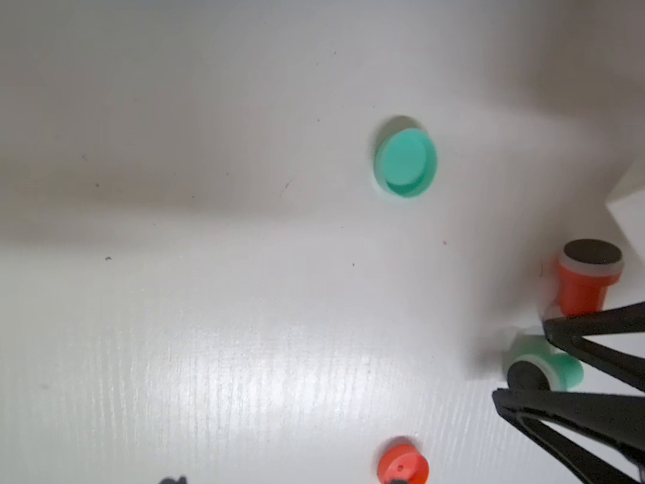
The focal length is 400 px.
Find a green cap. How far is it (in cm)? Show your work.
Location: (405, 157)
Endpoints: (374, 162), (437, 162)
Size in pixels = 437 - 374 = 63 px
Physical size ≈ 2.8 cm
Depth = focal length * physical size / size in pixels = 400 * 2.8 / 63 = 17.8 cm
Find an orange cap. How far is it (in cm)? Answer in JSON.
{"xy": [401, 465], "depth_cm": 21.2}
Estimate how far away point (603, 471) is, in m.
0.174
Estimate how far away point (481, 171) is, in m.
0.186
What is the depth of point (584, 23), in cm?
18.3
